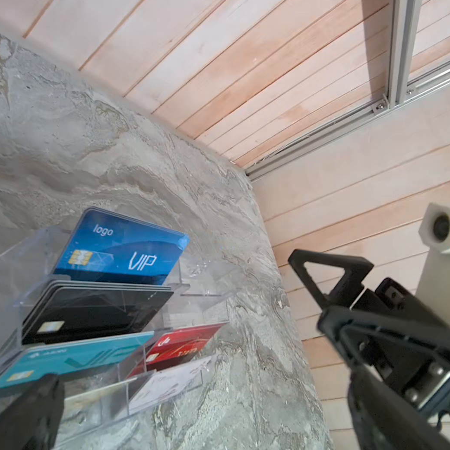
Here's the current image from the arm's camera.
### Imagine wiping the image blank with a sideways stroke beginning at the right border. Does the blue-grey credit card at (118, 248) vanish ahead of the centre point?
No.

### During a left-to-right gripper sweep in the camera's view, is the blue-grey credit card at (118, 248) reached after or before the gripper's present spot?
Before.

